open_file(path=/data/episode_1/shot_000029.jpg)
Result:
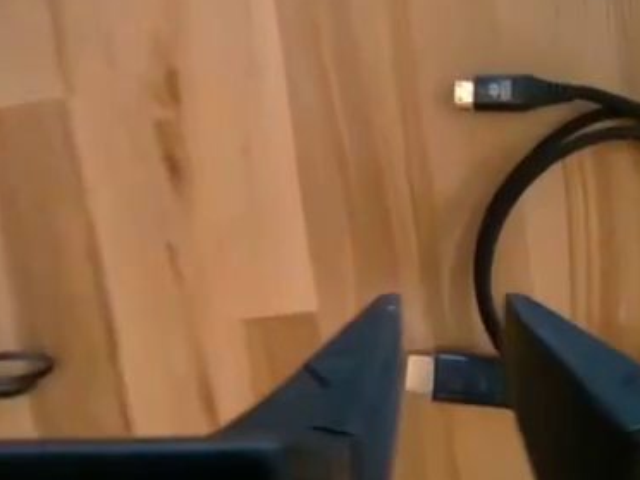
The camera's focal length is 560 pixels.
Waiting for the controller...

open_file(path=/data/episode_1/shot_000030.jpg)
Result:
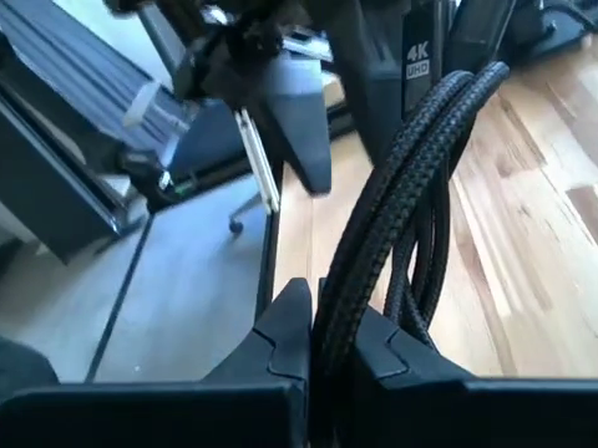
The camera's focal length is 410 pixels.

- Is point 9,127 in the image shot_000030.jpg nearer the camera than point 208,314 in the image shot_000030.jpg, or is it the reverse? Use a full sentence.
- Depth-wise, of point 9,127 in the image shot_000030.jpg and point 208,314 in the image shot_000030.jpg, the nearer is point 208,314 in the image shot_000030.jpg.
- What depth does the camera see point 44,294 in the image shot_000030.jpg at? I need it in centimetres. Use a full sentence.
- The distance from the camera to point 44,294 in the image shot_000030.jpg comes out to 276.0 centimetres.
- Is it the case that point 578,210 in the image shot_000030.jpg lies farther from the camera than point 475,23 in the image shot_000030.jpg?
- Yes.
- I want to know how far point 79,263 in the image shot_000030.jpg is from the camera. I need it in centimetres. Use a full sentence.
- From the look of it, point 79,263 in the image shot_000030.jpg is 279.2 centimetres from the camera.
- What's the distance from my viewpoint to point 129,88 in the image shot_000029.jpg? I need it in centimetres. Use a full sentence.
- The camera depth at point 129,88 in the image shot_000029.jpg is 24.3 centimetres.
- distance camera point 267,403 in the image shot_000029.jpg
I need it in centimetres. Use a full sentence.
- The distance from the camera to point 267,403 in the image shot_000029.jpg comes out to 6.7 centimetres.
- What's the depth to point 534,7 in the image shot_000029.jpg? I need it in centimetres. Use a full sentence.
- From the lens, point 534,7 in the image shot_000029.jpg is about 20.6 centimetres away.
